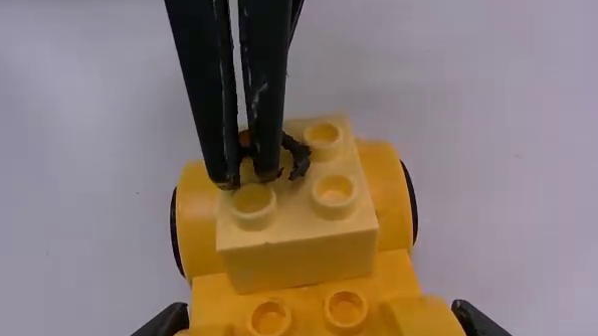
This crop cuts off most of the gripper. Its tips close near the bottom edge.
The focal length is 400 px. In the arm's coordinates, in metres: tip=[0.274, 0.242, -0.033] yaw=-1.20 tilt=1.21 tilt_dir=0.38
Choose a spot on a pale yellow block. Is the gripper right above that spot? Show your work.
Pale yellow block: at (299, 267)
Spot straight below the gripper: (321, 324)
Offset right in the picture: about -0.005 m
Offset up in the picture: about 0.006 m
Picture right, in the arm's axes = (cos(yaw), sin(yaw)) = (cos(-1.20), sin(-1.20)) = (0.362, -0.932)
Picture up, in the arm's axes = (-sin(yaw), cos(yaw)) = (0.932, 0.362)
Move = offset right * picture right + offset up * picture up = -0.005 * (0.362, -0.932) + 0.006 * (0.932, 0.362) = (0.004, 0.007) m
Target = tip + move = (0.274, 0.242) + (0.004, 0.007) = (0.278, 0.249) m
Length of the move = sqrt(0.004^2 + 0.007^2) = 0.008 m
Lined up (within 0.02 m)? 0.008 < 0.02, so yes
